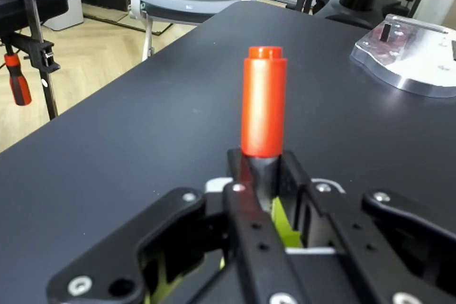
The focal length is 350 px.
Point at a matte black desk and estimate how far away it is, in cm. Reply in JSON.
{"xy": [123, 152], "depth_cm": 33.5}
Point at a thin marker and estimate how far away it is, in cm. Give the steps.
Position in the image: (264, 106)
Opposite edges: (241, 127), (283, 129)
Size in the image = sqrt((283 - 241)^2 + (129 - 127)^2) = 42 px
Real size: about 1.9 cm
Distance = focal length * real size / size in the image = 350 * 1.9 / 42 = 15.8 cm
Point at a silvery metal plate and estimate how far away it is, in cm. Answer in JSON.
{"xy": [424, 58], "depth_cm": 54.5}
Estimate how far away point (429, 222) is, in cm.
10.6
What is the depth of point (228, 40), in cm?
56.0
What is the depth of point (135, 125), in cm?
36.9
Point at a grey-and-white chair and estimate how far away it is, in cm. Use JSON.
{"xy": [193, 0], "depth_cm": 138.1}
